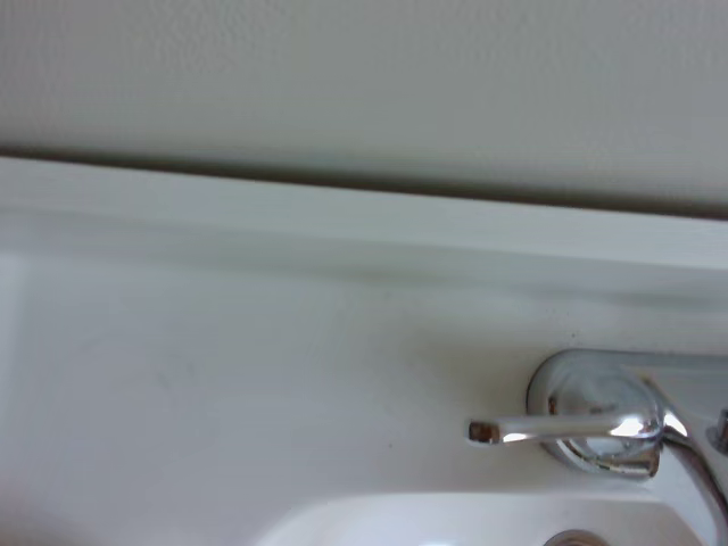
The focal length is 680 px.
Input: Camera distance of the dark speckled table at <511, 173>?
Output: Dark speckled table not found.
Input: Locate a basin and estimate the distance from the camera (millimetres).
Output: <455, 526>, 300 mm
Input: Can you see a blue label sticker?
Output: Nope.
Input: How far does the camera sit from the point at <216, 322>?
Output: 300 mm.
